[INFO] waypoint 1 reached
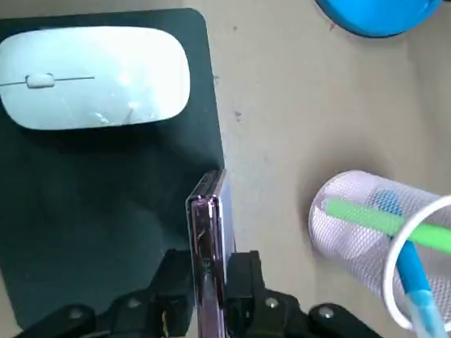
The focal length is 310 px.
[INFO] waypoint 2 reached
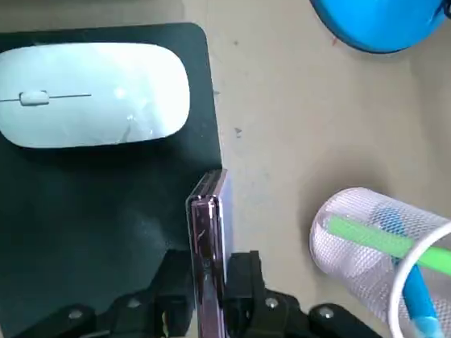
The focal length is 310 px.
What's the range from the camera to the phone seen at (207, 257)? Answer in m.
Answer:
0.124
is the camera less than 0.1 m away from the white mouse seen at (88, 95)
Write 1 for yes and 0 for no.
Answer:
0
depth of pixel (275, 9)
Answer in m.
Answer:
0.220
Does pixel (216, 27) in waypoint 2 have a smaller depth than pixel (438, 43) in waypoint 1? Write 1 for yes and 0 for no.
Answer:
1
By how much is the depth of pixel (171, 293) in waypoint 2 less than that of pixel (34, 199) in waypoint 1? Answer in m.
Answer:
0.099
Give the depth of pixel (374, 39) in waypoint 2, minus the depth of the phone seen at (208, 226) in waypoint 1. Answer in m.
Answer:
0.108
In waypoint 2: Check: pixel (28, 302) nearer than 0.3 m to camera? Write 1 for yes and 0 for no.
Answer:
1
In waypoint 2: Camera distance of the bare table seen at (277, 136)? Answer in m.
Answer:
0.235
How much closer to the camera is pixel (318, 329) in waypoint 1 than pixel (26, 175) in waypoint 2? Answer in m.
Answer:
0.104
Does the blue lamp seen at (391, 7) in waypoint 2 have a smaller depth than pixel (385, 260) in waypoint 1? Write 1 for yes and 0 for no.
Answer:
0
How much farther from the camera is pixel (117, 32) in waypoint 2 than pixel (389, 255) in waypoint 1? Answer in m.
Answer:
0.028
